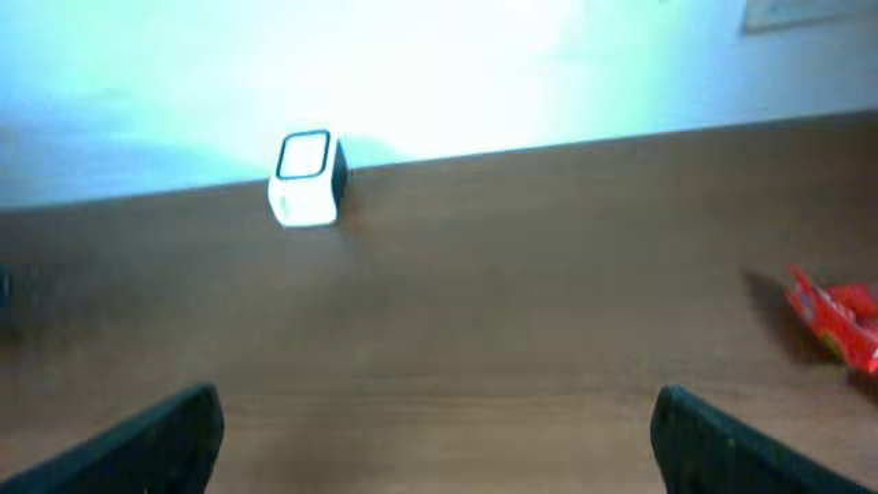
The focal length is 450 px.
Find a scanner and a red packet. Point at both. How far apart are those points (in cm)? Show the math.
Scanner: pixel (305, 176), depth ~ 60.3 cm
Red packet: pixel (837, 316), depth ~ 35.3 cm
Offset in the image plane ~ 52.0 cm
Depth offset = 60.3 - 35.3 = 25.0 cm
Straight-line distance = sqrt(offset in the image plane**2 + depth offset**2) = sqrt(52.0**2 + 25.0**2) = 57.7 cm
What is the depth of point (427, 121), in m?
0.670
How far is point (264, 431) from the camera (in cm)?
40.7
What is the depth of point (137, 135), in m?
0.709
